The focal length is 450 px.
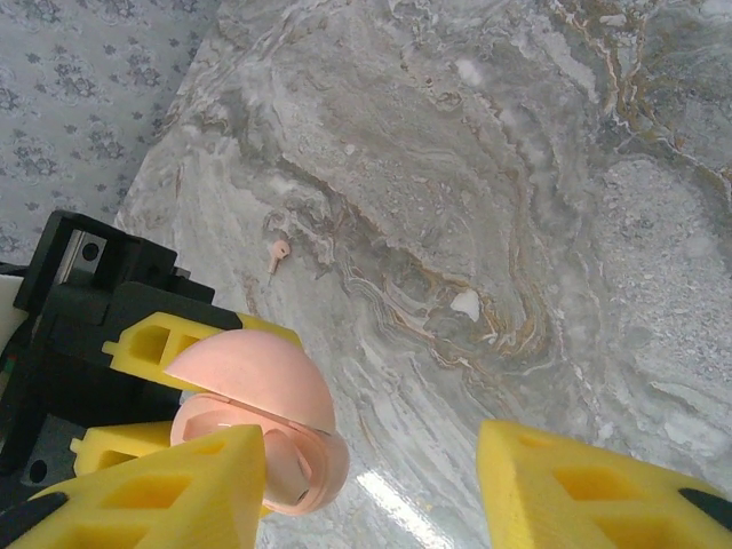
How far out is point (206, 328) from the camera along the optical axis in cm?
13.2

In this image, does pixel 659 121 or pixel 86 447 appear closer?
pixel 86 447

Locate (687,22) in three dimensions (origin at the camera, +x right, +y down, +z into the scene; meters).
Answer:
(0.186, -0.147, 0.257)

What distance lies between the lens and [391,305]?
12.71 inches

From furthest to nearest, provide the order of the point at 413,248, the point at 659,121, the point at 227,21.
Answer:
the point at 227,21, the point at 413,248, the point at 659,121

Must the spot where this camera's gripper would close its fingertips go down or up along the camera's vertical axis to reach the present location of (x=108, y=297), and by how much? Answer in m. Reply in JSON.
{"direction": "up", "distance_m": 0.029}

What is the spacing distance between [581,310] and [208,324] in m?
0.205

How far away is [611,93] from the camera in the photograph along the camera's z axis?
27.2 centimetres

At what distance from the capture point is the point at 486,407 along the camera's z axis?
0.874ft

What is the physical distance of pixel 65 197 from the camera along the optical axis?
61.4 centimetres

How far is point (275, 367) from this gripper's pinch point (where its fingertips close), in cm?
2.8

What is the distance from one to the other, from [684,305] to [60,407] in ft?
0.890

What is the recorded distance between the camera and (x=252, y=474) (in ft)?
0.278

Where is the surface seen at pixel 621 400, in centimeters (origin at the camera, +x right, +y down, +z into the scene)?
(13.1, 6.5, 22.9)

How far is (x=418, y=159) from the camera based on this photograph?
0.343 metres

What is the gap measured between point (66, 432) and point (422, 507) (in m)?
0.213

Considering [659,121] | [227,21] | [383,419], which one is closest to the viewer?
[659,121]

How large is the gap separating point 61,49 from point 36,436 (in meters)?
0.599

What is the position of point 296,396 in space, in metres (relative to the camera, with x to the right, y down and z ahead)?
(-0.016, 0.027, 0.100)

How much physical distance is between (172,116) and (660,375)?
0.616 meters

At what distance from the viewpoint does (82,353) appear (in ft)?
0.421

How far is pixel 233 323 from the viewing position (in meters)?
0.132

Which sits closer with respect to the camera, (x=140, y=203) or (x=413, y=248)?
(x=413, y=248)

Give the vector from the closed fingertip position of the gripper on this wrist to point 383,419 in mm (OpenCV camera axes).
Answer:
(10, 63, 210)

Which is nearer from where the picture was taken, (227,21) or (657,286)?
(657,286)

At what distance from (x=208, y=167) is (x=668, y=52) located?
0.439 m

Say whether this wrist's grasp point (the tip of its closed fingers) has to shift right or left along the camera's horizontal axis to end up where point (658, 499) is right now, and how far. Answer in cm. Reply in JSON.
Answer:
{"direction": "right", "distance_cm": 3.9}
